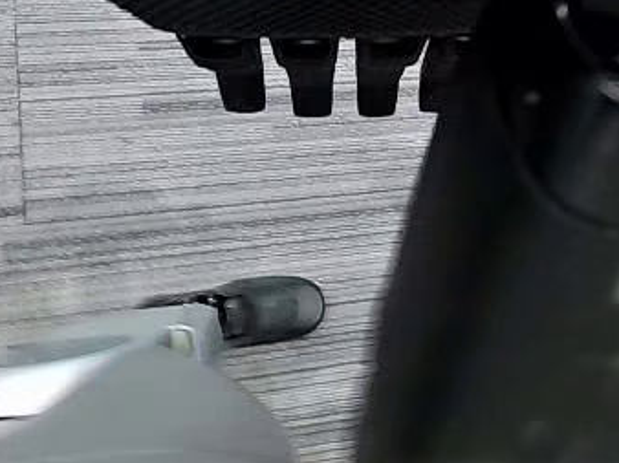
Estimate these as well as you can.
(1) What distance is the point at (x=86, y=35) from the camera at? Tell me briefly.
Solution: The distance from the camera to the point at (x=86, y=35) is 24.1 inches.
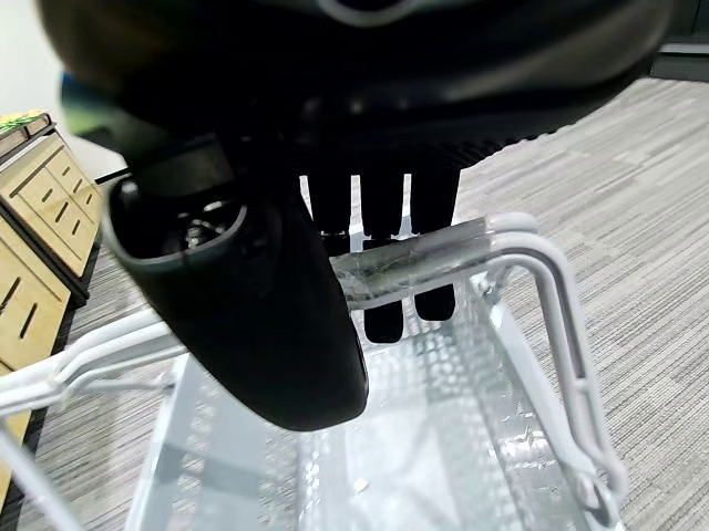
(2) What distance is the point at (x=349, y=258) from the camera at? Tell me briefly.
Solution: The distance from the camera to the point at (x=349, y=258) is 4.0 inches.
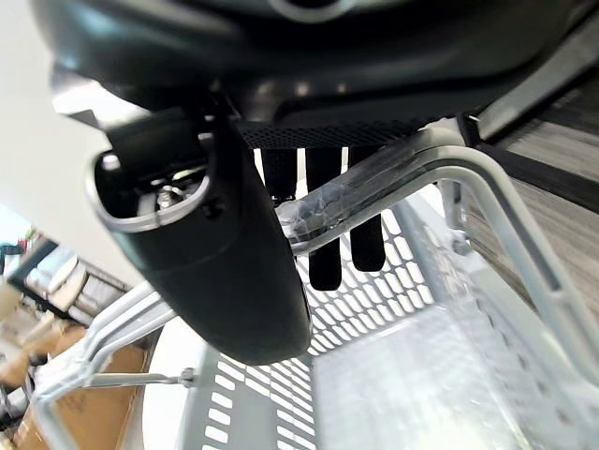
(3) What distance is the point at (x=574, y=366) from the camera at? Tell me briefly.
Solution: The distance from the camera to the point at (x=574, y=366) is 4.3 inches.
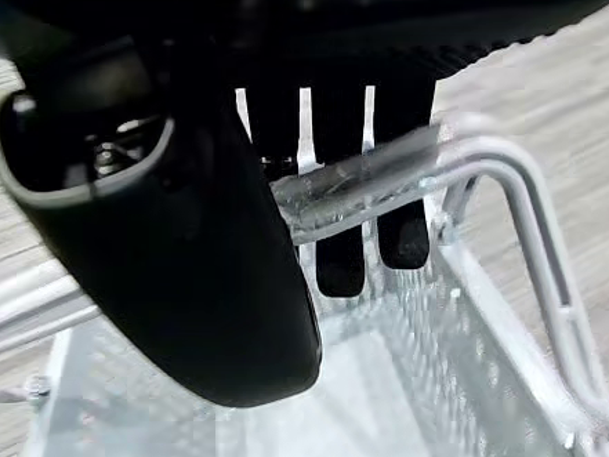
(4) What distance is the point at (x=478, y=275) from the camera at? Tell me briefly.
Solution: The distance from the camera to the point at (x=478, y=275) is 9.5 inches.
